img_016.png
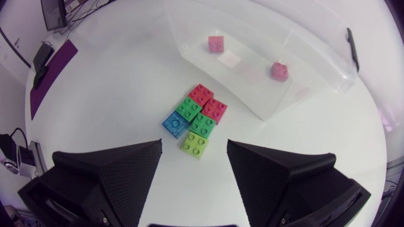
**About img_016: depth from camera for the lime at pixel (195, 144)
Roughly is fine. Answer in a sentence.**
The distance from the camera to the lime at pixel (195, 144) is 8in.

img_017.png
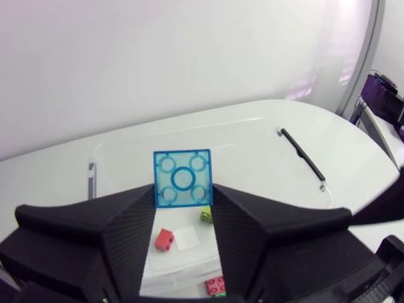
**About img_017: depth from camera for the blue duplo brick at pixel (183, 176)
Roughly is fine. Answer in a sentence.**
The camera is separated from the blue duplo brick at pixel (183, 176) by 4in.

